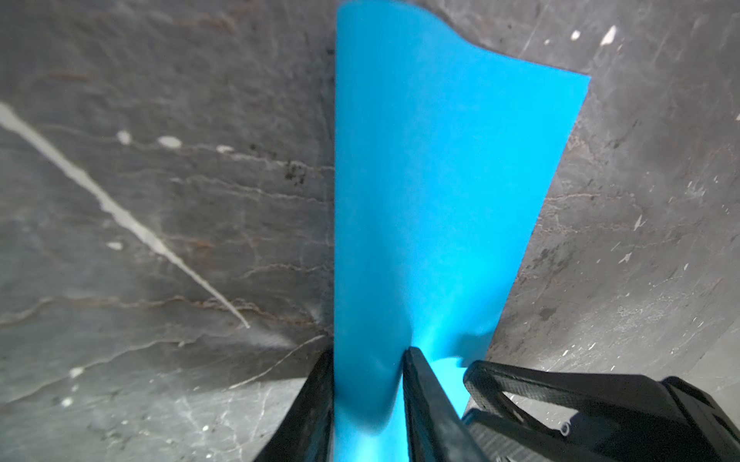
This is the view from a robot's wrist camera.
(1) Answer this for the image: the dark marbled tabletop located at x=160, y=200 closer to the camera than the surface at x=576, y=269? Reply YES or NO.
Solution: YES
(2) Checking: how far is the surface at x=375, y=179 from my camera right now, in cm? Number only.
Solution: 7.0
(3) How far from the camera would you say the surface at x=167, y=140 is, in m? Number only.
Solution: 0.053
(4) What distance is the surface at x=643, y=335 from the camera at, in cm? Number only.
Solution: 23.8
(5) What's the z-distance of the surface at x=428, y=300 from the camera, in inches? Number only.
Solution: 3.8
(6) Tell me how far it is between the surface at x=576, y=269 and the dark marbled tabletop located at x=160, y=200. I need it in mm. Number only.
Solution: 180
